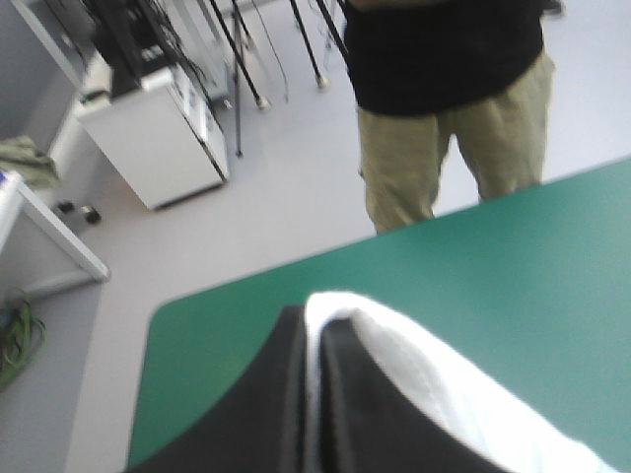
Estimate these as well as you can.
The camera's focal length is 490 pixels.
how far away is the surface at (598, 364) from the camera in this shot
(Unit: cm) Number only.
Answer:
50.1
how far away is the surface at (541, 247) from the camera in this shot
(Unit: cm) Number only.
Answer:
62.4
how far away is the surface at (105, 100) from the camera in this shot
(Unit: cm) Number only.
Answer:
201.3
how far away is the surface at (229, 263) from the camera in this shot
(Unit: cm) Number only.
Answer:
203.2
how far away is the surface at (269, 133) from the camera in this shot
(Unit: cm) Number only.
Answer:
264.4
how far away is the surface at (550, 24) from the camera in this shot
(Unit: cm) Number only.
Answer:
241.4
